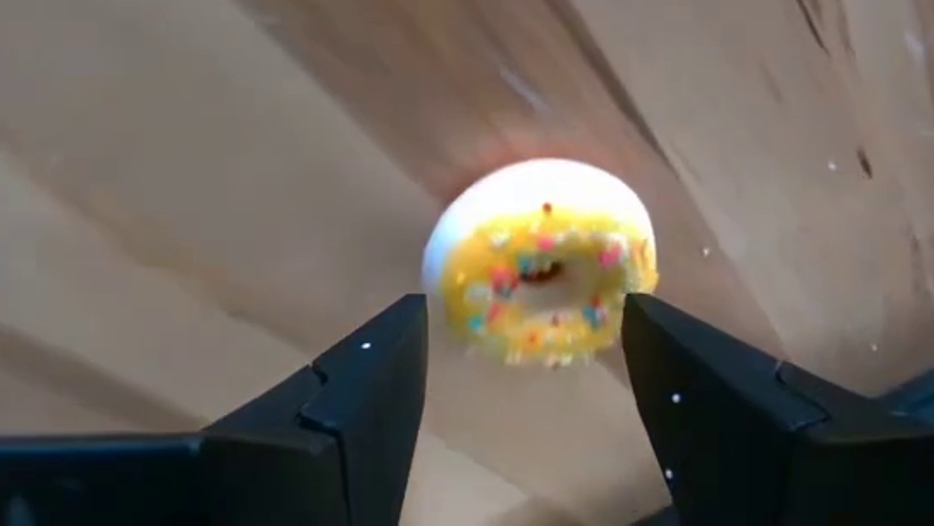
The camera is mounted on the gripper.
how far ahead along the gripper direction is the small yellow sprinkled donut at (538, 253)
0.010 metres

